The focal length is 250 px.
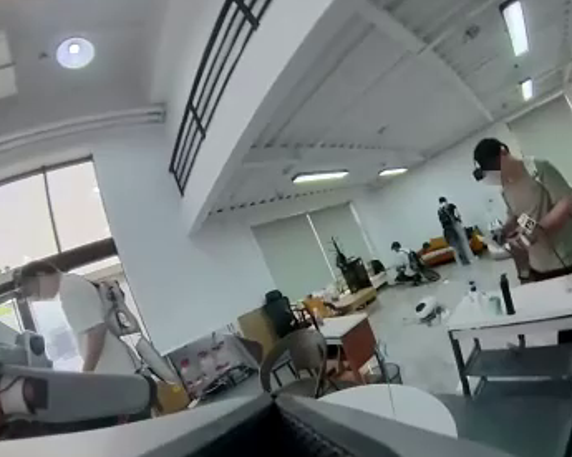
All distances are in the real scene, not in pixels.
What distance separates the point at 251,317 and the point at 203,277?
3.624 feet

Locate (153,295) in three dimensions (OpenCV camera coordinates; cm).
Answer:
(-210.5, 101.0, 356.2)

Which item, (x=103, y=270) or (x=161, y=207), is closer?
(x=103, y=270)

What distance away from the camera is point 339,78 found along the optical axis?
2.379 metres

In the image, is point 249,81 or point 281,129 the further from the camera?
point 281,129

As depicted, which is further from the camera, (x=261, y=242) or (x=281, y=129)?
(x=261, y=242)

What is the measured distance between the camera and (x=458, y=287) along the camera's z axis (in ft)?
12.176

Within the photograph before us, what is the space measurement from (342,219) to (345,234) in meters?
0.405

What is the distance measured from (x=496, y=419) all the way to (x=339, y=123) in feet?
10.983

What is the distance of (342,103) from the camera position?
2841 mm

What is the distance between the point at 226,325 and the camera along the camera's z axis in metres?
3.698

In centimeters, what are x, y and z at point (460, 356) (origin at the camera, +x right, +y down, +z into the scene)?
(102.5, 70.6, 115.8)

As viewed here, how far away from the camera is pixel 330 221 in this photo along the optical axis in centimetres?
622.1

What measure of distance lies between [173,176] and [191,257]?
5.206 ft

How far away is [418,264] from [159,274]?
5.086 metres

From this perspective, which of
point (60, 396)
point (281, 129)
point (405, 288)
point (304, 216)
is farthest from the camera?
point (304, 216)

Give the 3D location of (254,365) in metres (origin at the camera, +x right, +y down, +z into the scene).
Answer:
(-0.263, 1.131, 1.865)

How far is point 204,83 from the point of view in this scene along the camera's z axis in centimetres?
283.3

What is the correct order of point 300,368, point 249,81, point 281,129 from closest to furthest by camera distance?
point 300,368 < point 249,81 < point 281,129

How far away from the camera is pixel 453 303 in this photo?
10.513ft

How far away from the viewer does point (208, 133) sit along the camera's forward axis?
2.715 metres

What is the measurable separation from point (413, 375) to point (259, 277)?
3.248 metres

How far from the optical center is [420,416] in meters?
0.453
